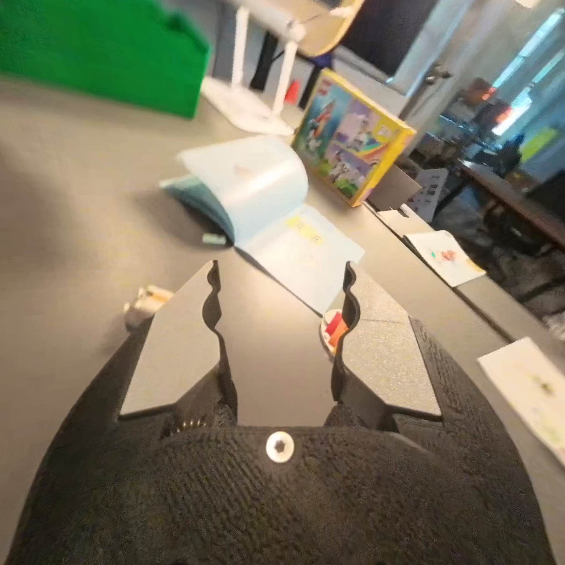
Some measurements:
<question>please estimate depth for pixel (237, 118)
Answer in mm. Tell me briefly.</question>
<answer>Estimated at 495 mm.</answer>
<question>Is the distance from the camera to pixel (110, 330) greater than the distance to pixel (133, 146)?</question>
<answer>No.</answer>
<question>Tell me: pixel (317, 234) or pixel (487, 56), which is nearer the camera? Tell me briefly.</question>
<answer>Closer: pixel (317, 234)</answer>
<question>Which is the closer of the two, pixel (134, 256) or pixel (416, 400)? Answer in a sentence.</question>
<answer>Pretty sure it's pixel (416, 400).</answer>
